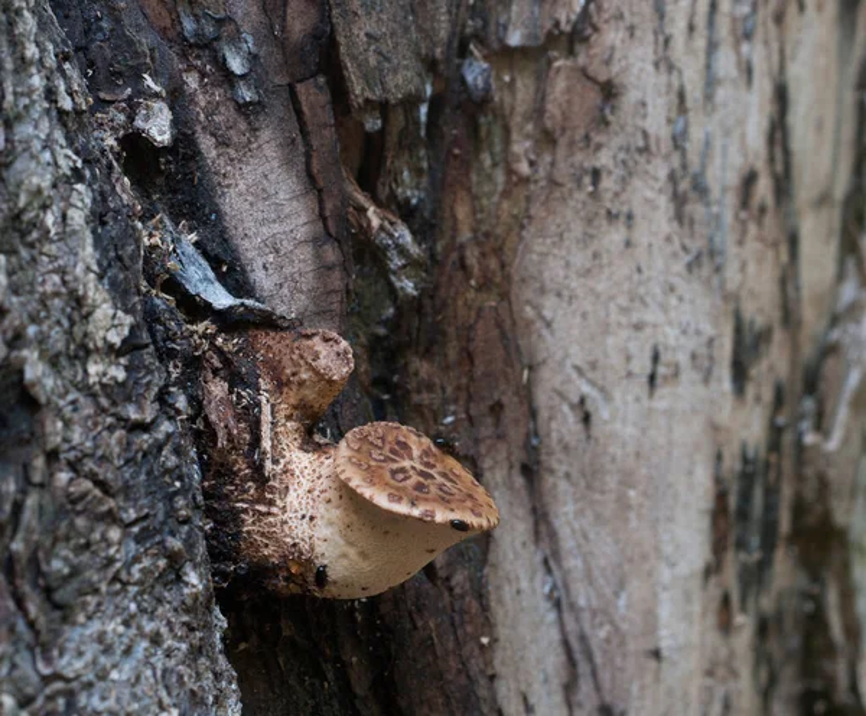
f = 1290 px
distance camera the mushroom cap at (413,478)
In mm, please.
~353 mm.

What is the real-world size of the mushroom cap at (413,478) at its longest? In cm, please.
~4.8 cm.

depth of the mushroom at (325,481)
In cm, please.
~36.5 cm.

